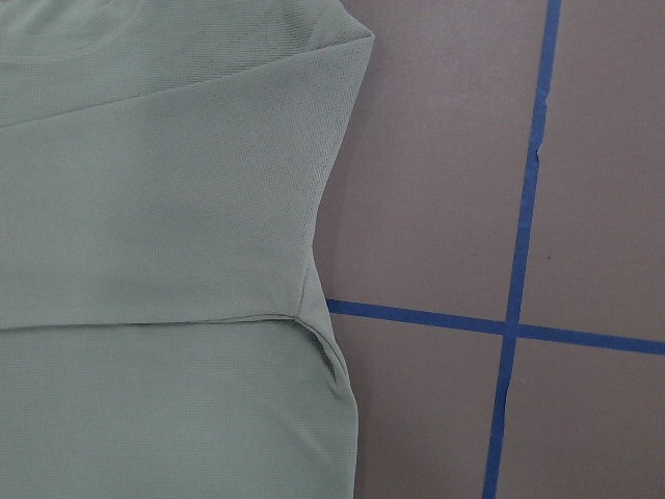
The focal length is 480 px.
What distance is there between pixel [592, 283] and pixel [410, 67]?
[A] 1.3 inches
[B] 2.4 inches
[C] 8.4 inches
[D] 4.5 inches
C
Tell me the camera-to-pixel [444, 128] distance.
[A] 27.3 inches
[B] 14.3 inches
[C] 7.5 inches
B
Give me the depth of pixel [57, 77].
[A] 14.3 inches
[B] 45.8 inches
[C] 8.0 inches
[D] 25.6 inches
A
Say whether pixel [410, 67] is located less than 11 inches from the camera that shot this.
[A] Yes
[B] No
B
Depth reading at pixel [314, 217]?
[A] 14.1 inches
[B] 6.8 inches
A
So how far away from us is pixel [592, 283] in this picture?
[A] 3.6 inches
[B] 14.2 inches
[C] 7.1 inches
B
